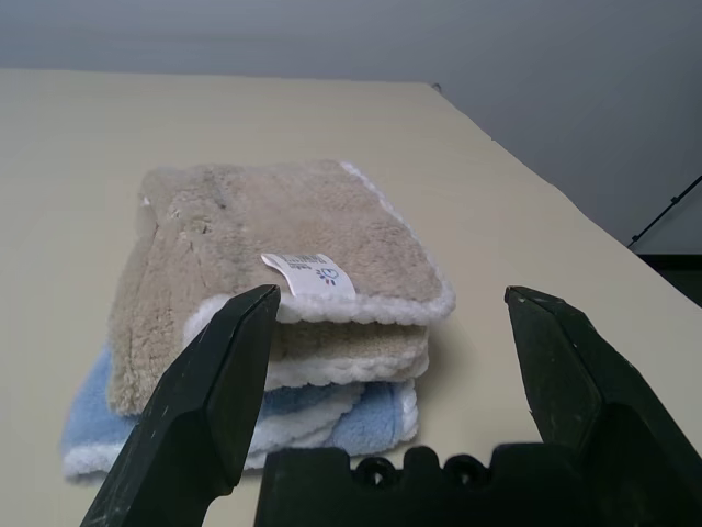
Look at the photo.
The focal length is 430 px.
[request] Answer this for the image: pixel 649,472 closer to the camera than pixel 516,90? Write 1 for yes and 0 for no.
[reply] 1
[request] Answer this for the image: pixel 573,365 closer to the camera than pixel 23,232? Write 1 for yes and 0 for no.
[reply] 1
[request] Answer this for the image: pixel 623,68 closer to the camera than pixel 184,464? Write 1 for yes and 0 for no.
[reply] 0
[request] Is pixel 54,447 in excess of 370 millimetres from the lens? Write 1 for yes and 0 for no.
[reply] 0
